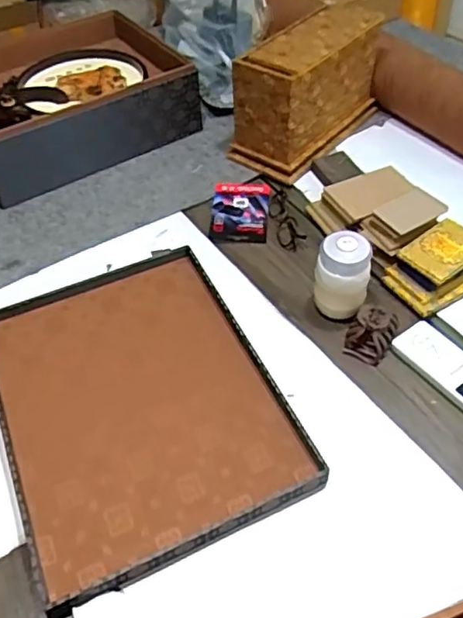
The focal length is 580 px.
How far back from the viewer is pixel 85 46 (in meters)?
1.306

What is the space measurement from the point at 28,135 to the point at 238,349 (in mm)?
539

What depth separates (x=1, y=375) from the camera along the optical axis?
85.2 centimetres

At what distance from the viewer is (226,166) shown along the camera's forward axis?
1.159 metres

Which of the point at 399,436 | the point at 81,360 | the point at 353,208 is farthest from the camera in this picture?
the point at 353,208

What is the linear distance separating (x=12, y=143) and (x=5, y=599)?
2.337 feet

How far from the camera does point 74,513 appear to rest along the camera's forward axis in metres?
0.701

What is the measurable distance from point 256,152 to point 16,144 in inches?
17.57

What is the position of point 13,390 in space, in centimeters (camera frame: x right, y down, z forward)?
(-31.0, 11.6, 83.5)

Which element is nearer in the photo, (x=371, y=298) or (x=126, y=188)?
(x=371, y=298)

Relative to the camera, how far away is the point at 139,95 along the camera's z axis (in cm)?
110.1

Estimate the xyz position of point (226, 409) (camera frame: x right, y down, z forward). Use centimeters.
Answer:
(-0.7, 13.7, 79.9)

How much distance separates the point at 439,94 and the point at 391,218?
1.489 feet

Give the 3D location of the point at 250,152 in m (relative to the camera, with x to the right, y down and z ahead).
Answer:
(0.039, -0.313, 1.156)

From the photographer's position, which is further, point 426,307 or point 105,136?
point 105,136

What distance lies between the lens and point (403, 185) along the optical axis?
0.991 metres

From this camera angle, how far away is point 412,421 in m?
0.802

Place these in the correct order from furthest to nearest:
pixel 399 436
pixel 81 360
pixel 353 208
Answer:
pixel 353 208 > pixel 81 360 > pixel 399 436

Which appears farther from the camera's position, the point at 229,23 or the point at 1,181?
the point at 229,23

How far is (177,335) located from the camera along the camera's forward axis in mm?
885

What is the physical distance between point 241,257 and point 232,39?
0.658 m

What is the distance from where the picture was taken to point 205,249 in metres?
1.000

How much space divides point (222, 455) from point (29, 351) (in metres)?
0.339
